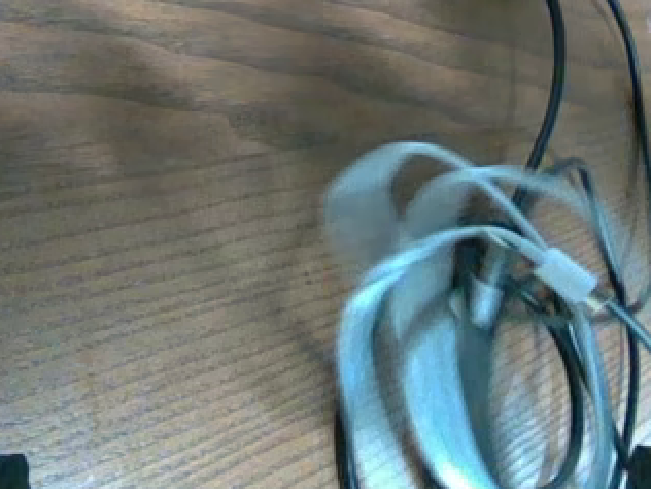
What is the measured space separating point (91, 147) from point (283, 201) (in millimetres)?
55

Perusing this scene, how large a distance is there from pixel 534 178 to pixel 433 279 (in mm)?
84

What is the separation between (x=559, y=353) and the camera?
276mm

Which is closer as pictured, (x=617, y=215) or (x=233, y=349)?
(x=233, y=349)

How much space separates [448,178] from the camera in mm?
239

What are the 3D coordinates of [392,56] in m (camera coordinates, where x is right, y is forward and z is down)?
(0.023, 0.226, -0.063)

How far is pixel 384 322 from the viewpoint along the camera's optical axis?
20.8 centimetres

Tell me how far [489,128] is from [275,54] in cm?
10.5

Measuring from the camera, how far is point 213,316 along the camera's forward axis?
0.548 feet

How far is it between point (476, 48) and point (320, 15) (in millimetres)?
83

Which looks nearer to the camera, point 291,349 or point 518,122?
point 291,349

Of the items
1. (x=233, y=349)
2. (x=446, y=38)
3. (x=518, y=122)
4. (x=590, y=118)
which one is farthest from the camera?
(x=590, y=118)

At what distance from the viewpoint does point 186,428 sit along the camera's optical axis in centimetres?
15.8

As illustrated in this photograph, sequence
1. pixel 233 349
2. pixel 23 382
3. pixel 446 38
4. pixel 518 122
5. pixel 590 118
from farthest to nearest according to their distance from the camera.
pixel 590 118 → pixel 518 122 → pixel 446 38 → pixel 233 349 → pixel 23 382

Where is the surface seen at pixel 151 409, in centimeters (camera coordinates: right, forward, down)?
(-4.0, 15.3, 3.8)

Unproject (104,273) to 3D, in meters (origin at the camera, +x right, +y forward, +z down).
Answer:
(-0.049, 0.149, 0.006)

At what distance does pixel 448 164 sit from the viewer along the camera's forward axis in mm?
240

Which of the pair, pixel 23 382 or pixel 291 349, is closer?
pixel 23 382

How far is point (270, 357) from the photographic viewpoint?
177mm

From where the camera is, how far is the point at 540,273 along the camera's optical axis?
26.4 cm

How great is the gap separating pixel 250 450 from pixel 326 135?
3.63 inches

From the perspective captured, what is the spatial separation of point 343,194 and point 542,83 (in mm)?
140

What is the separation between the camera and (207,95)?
0.567 ft
